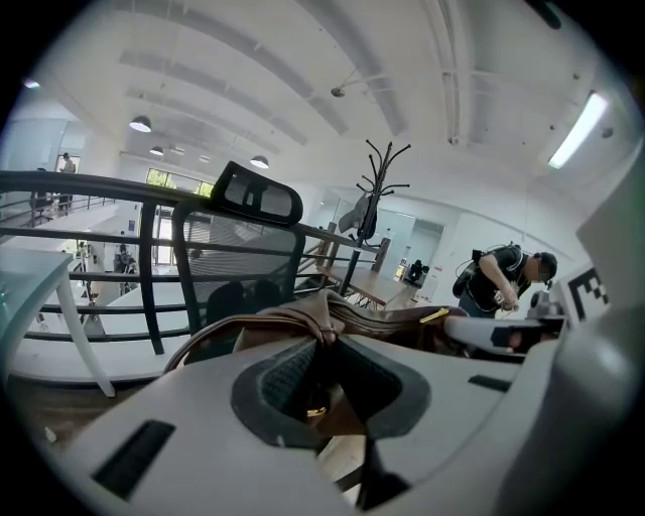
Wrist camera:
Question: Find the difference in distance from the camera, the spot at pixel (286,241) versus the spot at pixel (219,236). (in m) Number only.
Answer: 0.217

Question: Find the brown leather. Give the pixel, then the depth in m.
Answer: (320,326), 0.084 meters

